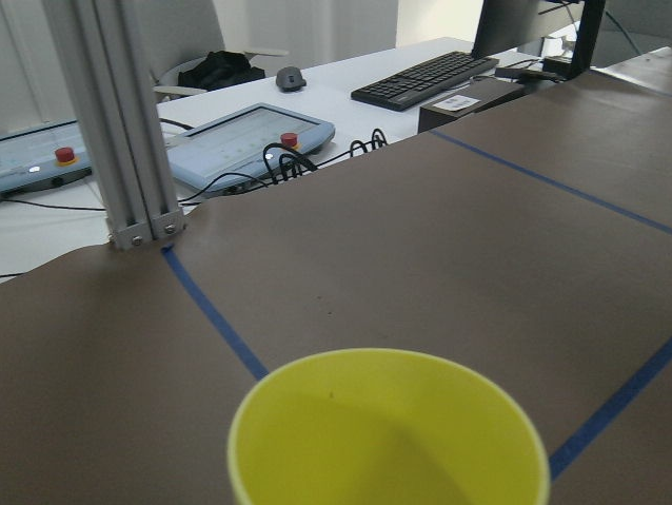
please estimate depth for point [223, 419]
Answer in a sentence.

It's 12.5 inches away.

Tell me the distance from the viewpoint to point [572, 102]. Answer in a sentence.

I'd estimate 29.8 inches.

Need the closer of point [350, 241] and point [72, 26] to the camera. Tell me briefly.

point [72, 26]

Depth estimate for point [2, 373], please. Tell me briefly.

About 13.9 inches.

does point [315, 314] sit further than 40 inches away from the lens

nope

